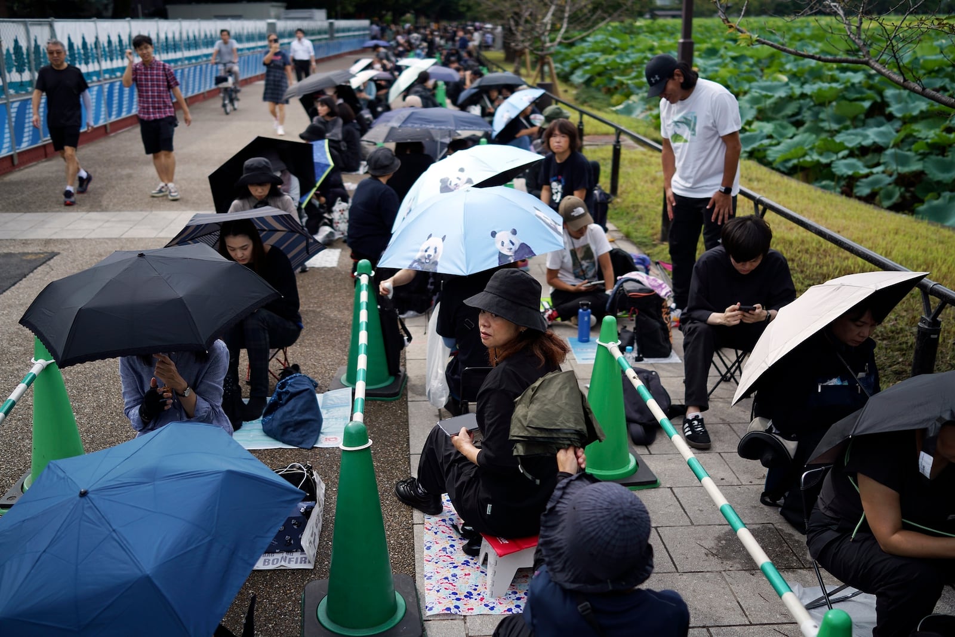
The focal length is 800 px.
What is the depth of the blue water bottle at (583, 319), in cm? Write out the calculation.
Edge pixels: (585, 301), (582, 343)
True size ≈ 35.7 cm
Size in pixels = √((585 - 582)² + (343 - 301)²) = 42 px
Distance = focal length · true size / size in pixels = 800 · 35.7 / 42 = 680.0 cm
